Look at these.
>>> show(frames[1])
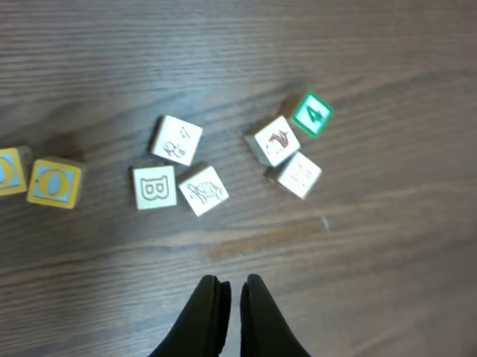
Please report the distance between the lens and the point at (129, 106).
approximately 25.1 centimetres
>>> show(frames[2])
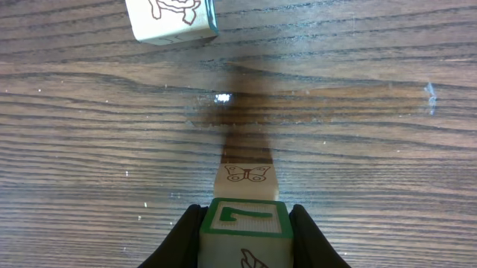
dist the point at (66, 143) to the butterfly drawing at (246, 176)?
approximately 10.8 centimetres
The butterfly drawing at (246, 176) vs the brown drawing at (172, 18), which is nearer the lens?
the brown drawing
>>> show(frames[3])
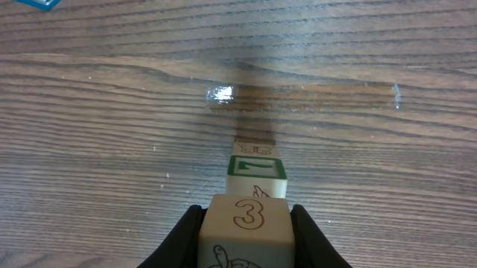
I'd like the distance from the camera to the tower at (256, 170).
approximately 12.4 centimetres
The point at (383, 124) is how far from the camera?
approximately 16.7 centimetres
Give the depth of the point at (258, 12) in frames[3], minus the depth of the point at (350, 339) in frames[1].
-20.7 centimetres
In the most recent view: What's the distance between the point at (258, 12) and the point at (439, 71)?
approximately 12.4 centimetres
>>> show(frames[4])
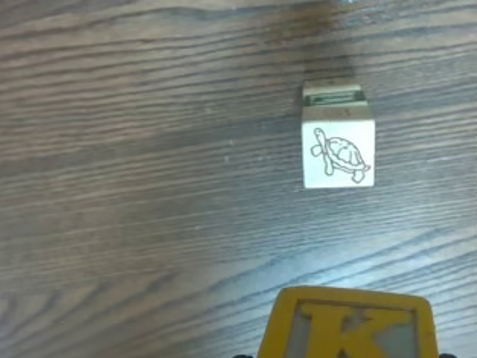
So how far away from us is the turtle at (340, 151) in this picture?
approximately 20.4 centimetres
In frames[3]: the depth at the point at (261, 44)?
approximately 15.6 centimetres
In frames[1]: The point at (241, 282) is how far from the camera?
approximately 30.5 centimetres
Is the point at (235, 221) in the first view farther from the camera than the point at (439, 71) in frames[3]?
yes
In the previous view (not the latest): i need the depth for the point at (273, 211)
approximately 8.8 centimetres
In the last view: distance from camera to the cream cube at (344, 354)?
approximately 7.9 centimetres
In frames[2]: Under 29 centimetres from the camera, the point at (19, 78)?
yes
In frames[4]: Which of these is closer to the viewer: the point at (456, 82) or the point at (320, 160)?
the point at (320, 160)
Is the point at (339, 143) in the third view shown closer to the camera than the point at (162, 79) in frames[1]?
yes
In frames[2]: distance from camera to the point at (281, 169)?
approximately 13.9 centimetres
